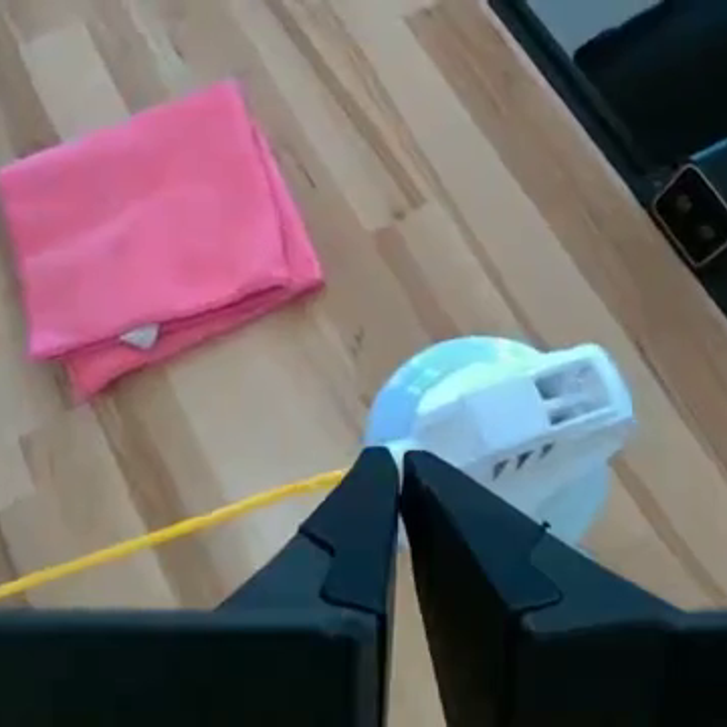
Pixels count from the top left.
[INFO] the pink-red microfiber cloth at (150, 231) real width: 6.4 in
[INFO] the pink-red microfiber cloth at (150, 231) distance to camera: 14.7 in
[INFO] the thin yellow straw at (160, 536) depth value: 13.0 in
